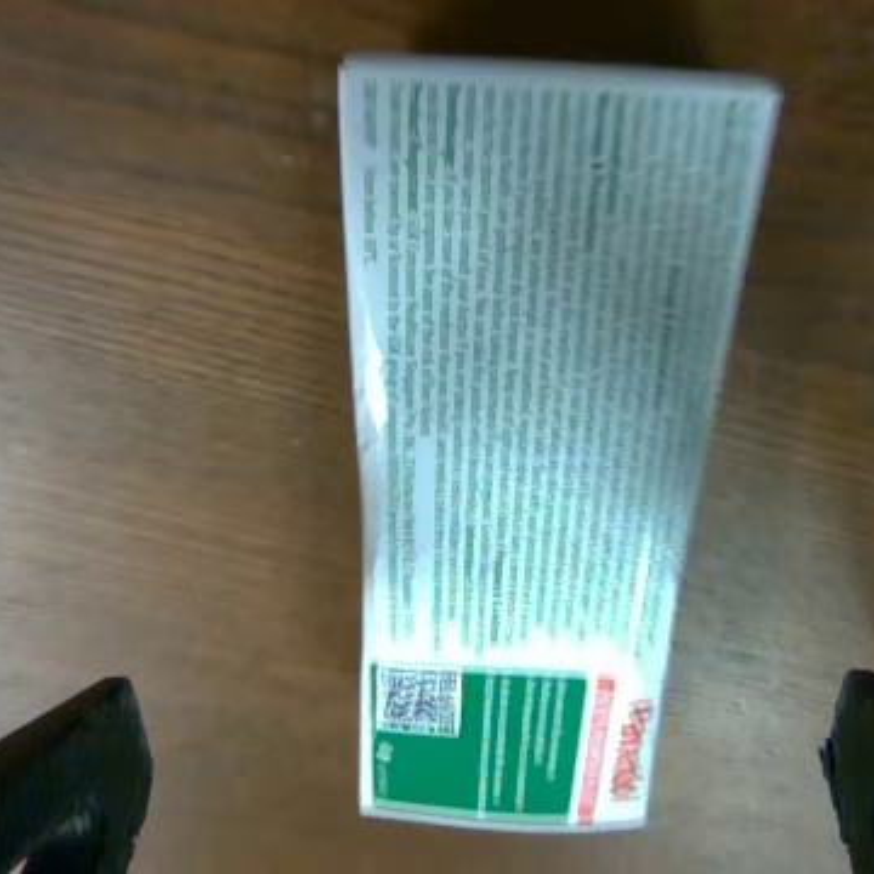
Operator: Robot, how far forward along the gripper's pointing direction is the white-and-green carton at pixel [554, 180] from your fingertips?
Robot: 2.7cm
Operator: Compute the x-y correction (end-effector frame, no approach) needed to point the gripper at the white-and-green carton at pixel [554, 180].
Options: right: 0.8cm, up: 5.8cm | right: 0.8cm, down: 5.8cm
Robot: right: 0.8cm, up: 5.8cm
